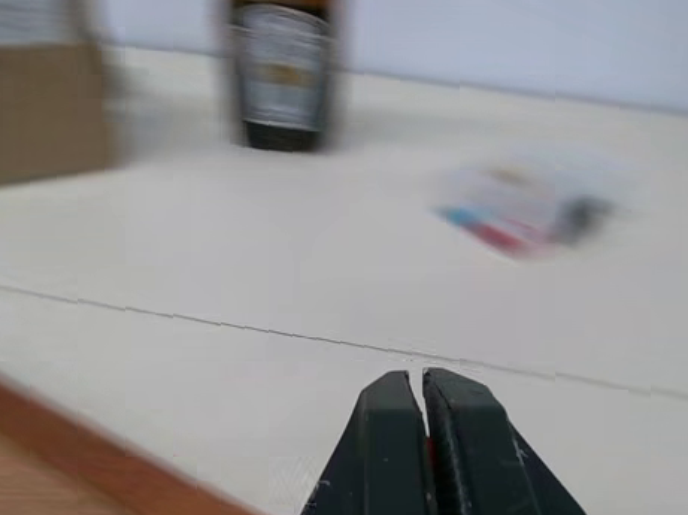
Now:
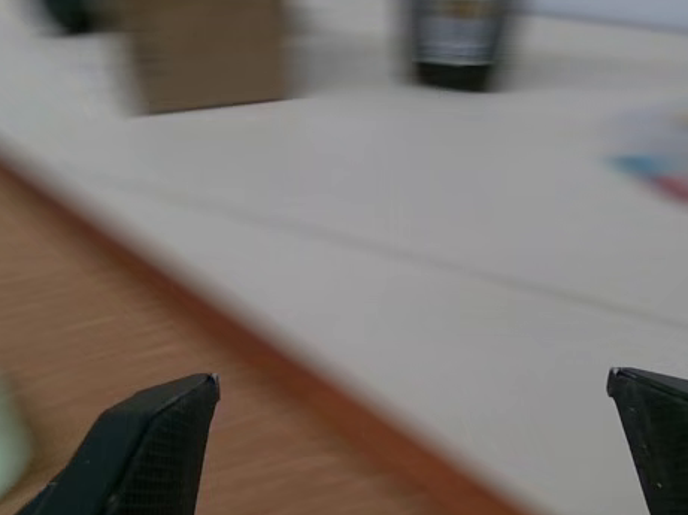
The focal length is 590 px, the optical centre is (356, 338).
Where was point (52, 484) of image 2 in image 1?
on the gripper
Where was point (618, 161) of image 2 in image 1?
[445, 216]
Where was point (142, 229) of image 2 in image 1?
out of view
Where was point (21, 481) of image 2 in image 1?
out of view
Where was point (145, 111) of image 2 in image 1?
out of view
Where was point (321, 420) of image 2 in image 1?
out of view
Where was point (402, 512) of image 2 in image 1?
out of view
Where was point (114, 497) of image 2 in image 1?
on the gripper
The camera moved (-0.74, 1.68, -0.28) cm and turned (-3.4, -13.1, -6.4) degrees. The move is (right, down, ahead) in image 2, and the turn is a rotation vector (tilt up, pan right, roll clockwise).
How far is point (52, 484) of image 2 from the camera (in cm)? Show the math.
Same point in image 1: it moves with the camera, so can't triangulate
Depth: about 6.5 cm
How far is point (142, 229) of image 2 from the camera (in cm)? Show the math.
Same point in image 1: out of view, so can't triangulate
Depth: about 26.8 cm
